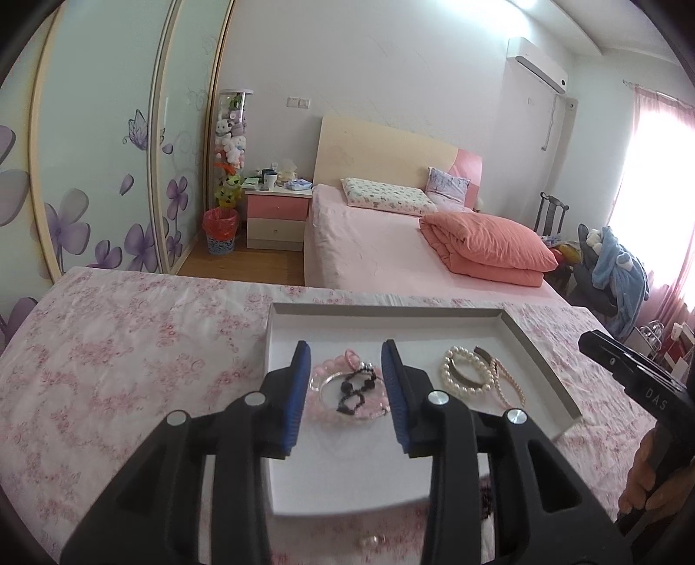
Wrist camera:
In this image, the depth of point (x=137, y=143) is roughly 80.9 centimeters.
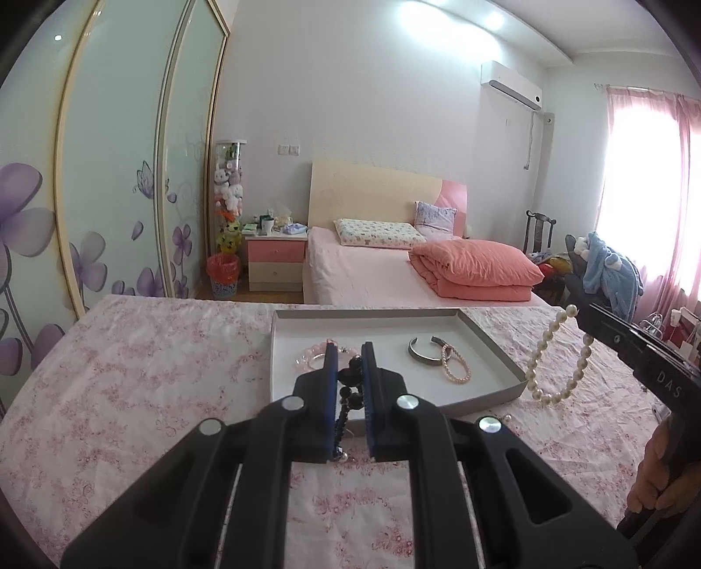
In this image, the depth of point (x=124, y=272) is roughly 90.7 centimeters.
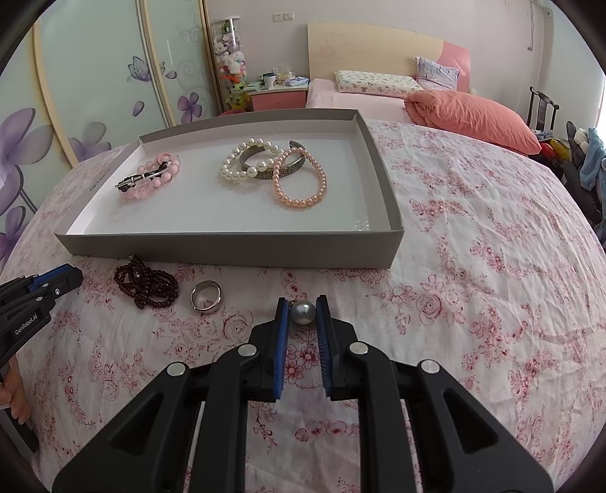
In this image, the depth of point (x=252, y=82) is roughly 163.2 centimeters.
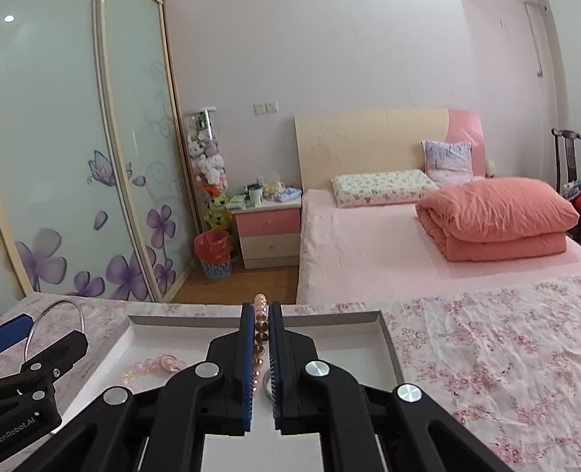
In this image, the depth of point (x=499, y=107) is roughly 186.3 centimeters.
